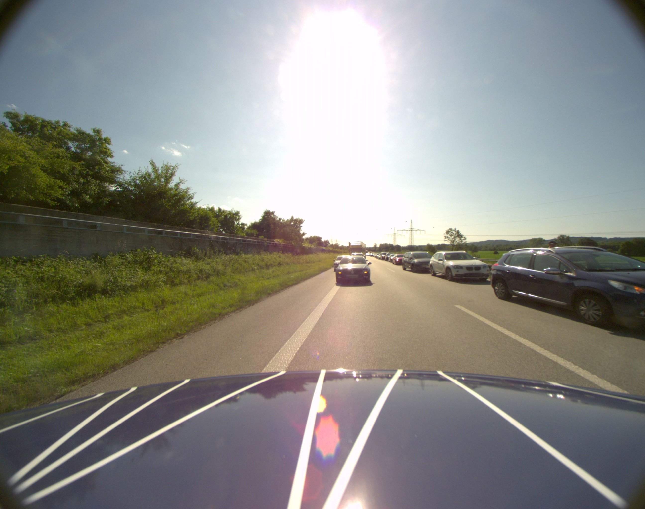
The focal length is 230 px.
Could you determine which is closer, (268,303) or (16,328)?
(16,328)

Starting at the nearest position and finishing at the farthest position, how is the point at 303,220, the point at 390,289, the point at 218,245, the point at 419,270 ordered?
the point at 390,289, the point at 218,245, the point at 419,270, the point at 303,220

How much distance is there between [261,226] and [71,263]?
21.6 meters

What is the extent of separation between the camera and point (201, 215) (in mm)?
13942

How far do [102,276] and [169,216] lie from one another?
564cm

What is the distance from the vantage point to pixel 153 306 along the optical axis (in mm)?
7118

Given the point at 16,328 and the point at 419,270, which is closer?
the point at 16,328

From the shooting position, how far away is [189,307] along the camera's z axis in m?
7.53

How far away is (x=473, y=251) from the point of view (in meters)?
48.7

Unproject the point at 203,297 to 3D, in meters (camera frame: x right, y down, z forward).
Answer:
(-4.82, 1.64, 9.08)

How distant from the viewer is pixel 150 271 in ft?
27.4

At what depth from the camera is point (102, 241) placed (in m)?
7.80

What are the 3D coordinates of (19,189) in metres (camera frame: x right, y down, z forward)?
(-7.42, -1.66, 5.52)

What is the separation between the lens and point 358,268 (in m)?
11.9

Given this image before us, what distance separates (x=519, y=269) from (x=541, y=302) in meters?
1.51

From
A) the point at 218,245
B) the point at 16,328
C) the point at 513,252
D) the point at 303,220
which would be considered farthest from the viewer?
the point at 513,252

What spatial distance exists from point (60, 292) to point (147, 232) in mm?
4029

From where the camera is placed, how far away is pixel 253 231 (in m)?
22.0

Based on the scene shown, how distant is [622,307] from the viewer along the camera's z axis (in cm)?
386

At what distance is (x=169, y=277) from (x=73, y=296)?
320 centimetres

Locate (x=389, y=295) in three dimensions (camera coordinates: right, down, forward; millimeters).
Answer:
(2564, 1488, 8818)

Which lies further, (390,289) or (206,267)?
(206,267)

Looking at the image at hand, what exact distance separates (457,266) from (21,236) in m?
15.5
